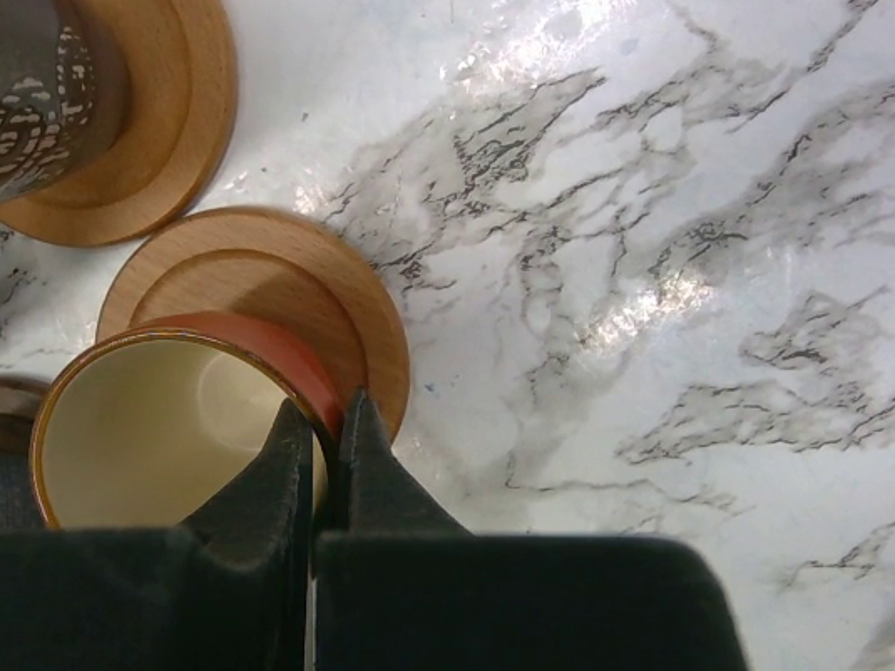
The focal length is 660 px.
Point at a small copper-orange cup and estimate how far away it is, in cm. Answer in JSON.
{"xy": [161, 412], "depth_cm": 16.6}
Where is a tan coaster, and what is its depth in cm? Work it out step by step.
Position in the image: (253, 261)
Endpoints: (132, 257), (406, 346)
Size in pixels = √((406 − 132)² + (346 − 257)²) = 288 px
Physical size ≈ 7.9 cm
Depth = focal length × physical size ÷ size in pixels = 660 × 7.9 ÷ 288 = 18.1 cm
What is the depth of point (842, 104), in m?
0.15
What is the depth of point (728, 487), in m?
0.18
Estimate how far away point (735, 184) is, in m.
0.16
